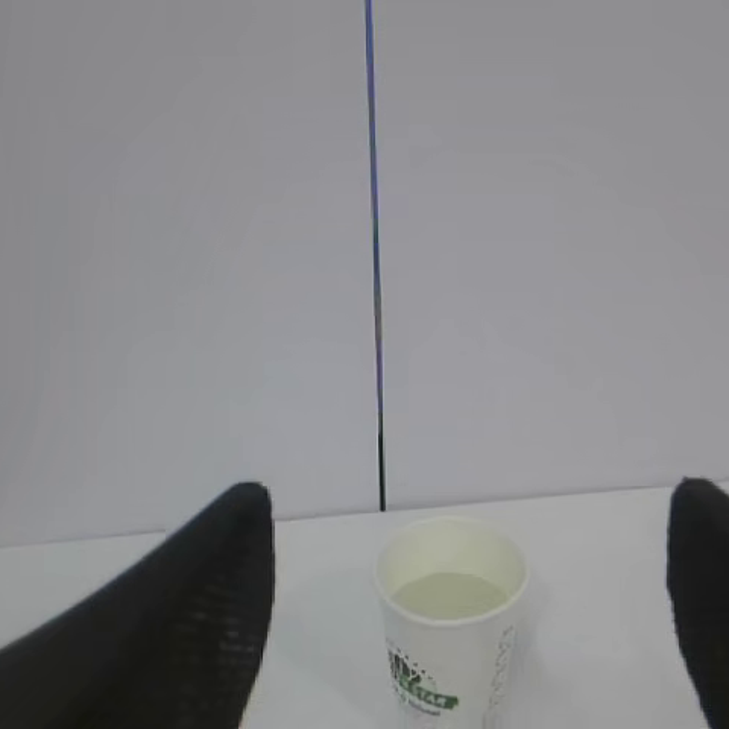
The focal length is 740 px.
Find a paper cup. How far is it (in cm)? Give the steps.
Pixel: (448, 661)
Edge pixels: (385, 623), (515, 623)
Size in pixels = 515 − 385 = 130 px
Real size ≈ 6.7 cm
Distance from the camera = focal length × real size / size in pixels = 740 × 6.7 / 130 = 38.1 cm
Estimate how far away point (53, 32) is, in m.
0.467
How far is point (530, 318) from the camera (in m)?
0.601
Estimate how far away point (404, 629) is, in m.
0.372
